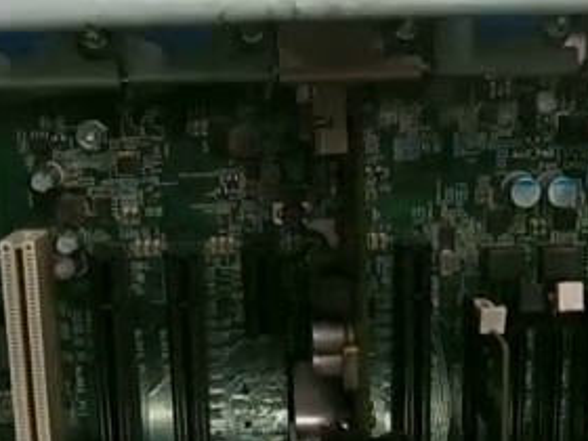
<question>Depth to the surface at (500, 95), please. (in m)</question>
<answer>0.219 m.</answer>
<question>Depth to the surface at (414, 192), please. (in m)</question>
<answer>0.223 m.</answer>
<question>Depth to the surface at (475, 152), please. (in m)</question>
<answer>0.222 m.</answer>
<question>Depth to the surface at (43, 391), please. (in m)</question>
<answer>0.219 m.</answer>
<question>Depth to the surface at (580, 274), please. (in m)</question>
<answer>0.227 m.</answer>
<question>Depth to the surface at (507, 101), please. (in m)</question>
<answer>0.220 m.</answer>
